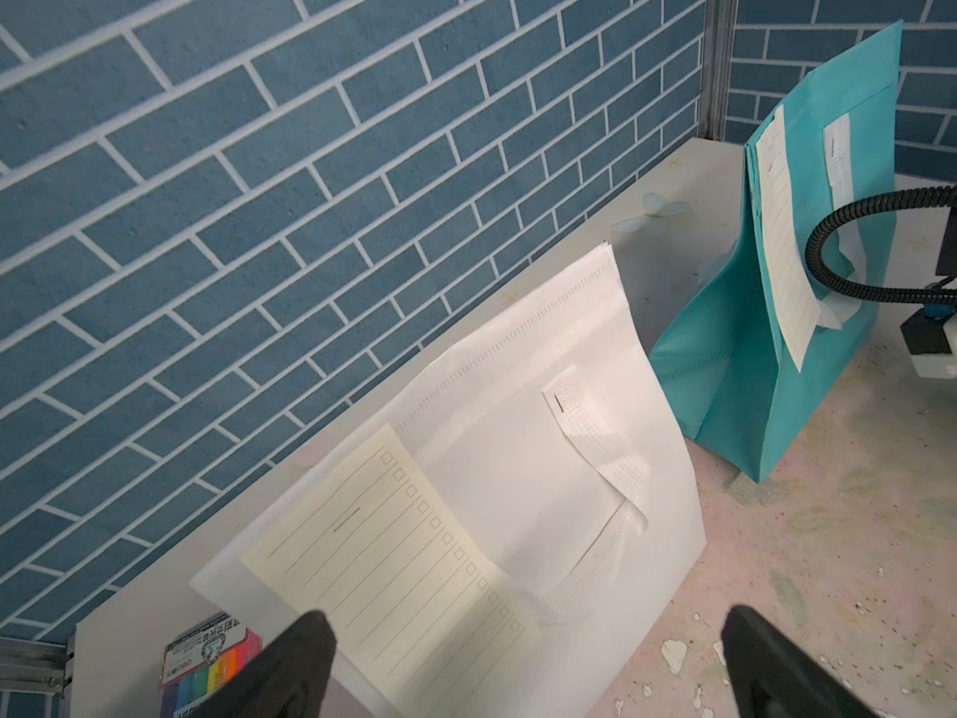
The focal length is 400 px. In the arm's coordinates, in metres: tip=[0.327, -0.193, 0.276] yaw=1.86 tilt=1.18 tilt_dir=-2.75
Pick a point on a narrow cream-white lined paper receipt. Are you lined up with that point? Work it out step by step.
Narrow cream-white lined paper receipt: pixel (373, 554)
Where the gripper would land, going straight down: (614, 701)
Offset right in the picture ≈ -0.077 m
Offset up in the picture ≈ 0.034 m
Picture right, in the arm's axes = (cos(yaw), sin(yaw)) = (cos(1.86), sin(1.86)) = (-0.285, 0.958)
Picture up, in the arm's axes = (-sin(yaw), cos(yaw)) = (-0.958, -0.285)
Move = offset right · picture right + offset up · picture up = -0.077 · (-0.285, 0.958) + 0.034 · (-0.958, -0.285) = (-0.011, -0.083) m
Goal = tip + move = (0.327, -0.193) + (-0.011, -0.083) = (0.316, -0.276) m
Length of the move = √((-0.011)² + (-0.083)²) = 0.084 m
Lined up (within 0.02 m)? 0.084 ≥ 0.02, so no
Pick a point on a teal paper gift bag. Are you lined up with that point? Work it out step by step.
Teal paper gift bag: pixel (728, 355)
Where the gripper would land, going straight down: (614, 701)
Offset right in the picture ≈ 0.127 m
Offset up in the picture ≈ 0.202 m
Picture right, in the arm's axes = (cos(yaw), sin(yaw)) = (cos(1.86), sin(1.86)) = (-0.285, 0.958)
Picture up, in the arm's axes = (-sin(yaw), cos(yaw)) = (-0.958, -0.285)
Move = offset right · picture right + offset up · picture up = 0.127 · (-0.285, 0.958) + 0.202 · (-0.958, -0.285) = (-0.230, 0.064) m
Goal = tip + move = (0.327, -0.193) + (-0.230, 0.064) = (0.097, -0.129) m
Length of the move = √((-0.230)² + 0.064²) = 0.239 m
Lined up (within 0.02 m)? 0.239 ≥ 0.02, so no
